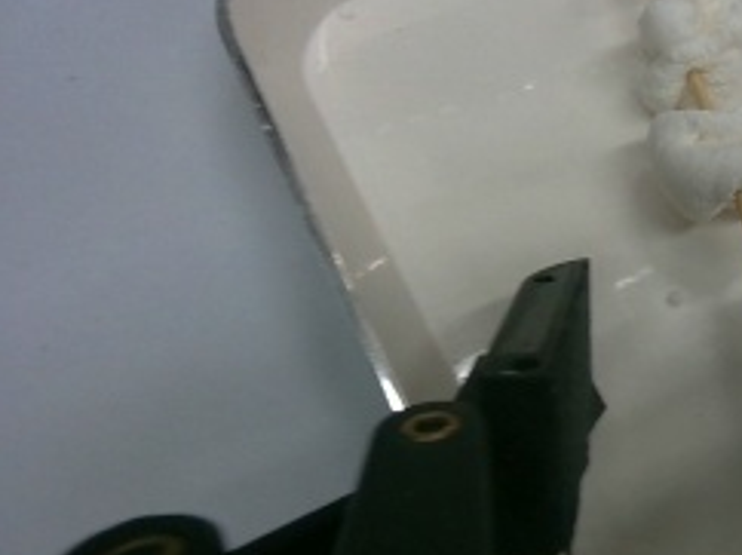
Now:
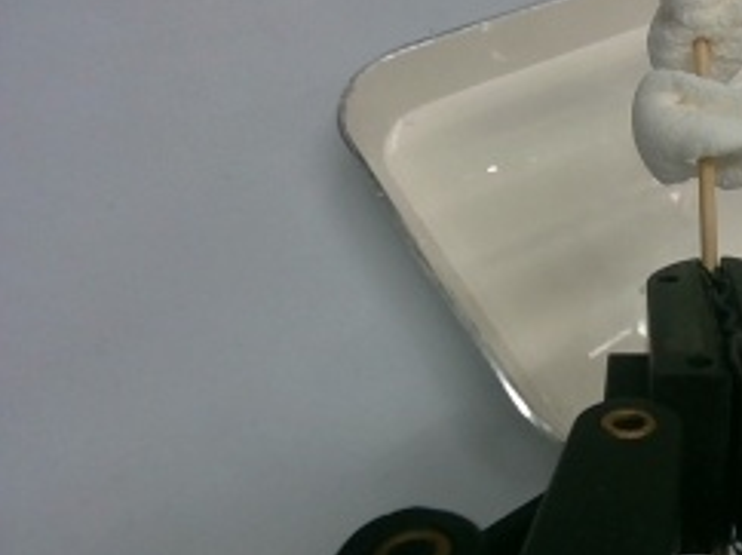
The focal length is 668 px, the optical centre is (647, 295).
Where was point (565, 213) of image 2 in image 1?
[563, 168]
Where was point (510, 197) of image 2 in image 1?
[483, 139]
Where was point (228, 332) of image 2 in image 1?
[32, 330]
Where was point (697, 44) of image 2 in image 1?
moved
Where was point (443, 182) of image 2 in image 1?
[386, 110]
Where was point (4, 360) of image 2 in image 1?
out of view
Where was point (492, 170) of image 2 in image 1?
[460, 95]
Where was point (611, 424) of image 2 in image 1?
on the gripper
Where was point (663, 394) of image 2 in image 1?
on the gripper
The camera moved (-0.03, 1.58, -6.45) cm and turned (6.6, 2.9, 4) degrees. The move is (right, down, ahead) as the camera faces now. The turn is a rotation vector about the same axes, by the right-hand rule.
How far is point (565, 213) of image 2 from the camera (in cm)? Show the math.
Same point in image 1: (563, 168)
Lens distortion: small
Corrected for the turn = (563, 168) rotated by (-6.6, -2.9, -4) degrees = (524, 253)
Parallax in x = 524 - 565 = -41 px
Pixels from centre = 524 - 647 = -123 px
Depth = (focal length * move right - pixels from centre * move ahead) / parallax = (668 * (-0.03) - (-123) * (-6.45)) / (-41) = (-20.04 - 793.35) / (-41) = -813.39 / (-41) = 19.8 cm
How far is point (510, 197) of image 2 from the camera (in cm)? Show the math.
Same point in image 1: (483, 139)
Lens distortion: small
Corrected for the turn = (483, 139) rotated by (-6.6, -2.9, -4) degrees = (442, 230)
Parallax in x = 442 - 510 = -68 px
Pixels from centre = 442 - 647 = -205 px
Depth = (focal length * move right - pixels from centre * move ahead) / parallax = (668 * (-0.03) - (-205) * (-6.45)) / (-68) = (-20.04 - 1322.25) / (-68) = -1342.29 / (-68) = 19.7 cm
